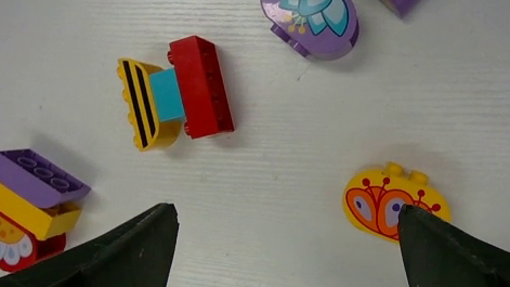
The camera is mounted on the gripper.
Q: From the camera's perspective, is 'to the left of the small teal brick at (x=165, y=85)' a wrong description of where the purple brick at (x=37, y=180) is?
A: no
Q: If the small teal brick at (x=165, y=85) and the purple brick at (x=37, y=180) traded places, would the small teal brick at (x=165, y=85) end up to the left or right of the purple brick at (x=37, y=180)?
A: left
